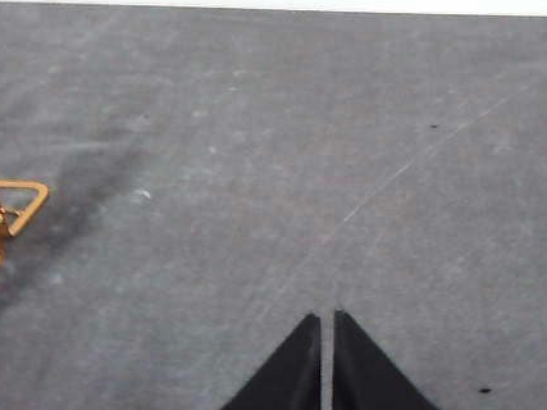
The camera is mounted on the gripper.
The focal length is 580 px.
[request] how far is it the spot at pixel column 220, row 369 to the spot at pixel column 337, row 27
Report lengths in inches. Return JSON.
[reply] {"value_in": 18.3}
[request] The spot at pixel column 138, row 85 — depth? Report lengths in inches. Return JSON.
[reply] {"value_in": 20.1}
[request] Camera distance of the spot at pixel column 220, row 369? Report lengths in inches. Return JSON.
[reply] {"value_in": 10.2}
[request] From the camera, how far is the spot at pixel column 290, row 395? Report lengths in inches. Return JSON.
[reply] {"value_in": 3.4}
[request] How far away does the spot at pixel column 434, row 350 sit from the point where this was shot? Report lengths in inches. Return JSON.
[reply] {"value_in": 10.2}
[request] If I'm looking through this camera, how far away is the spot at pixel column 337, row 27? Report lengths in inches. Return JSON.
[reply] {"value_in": 24.6}
